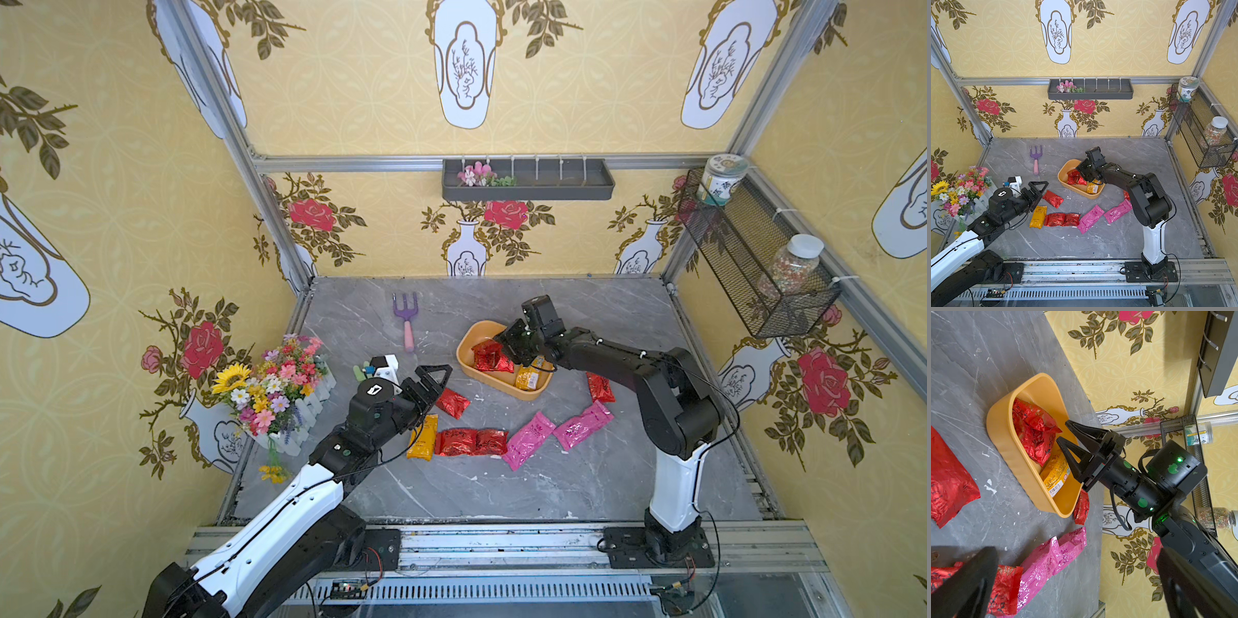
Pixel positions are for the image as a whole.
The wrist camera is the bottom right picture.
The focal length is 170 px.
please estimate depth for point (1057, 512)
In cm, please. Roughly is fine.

Roughly 31 cm.

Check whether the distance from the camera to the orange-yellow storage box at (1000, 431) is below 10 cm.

No.

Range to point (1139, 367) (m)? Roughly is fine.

Roughly 0.60 m.

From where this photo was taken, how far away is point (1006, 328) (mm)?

Roughly 302 mm.

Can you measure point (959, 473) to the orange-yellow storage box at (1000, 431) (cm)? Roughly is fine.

Roughly 7 cm.

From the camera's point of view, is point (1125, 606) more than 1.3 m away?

No.

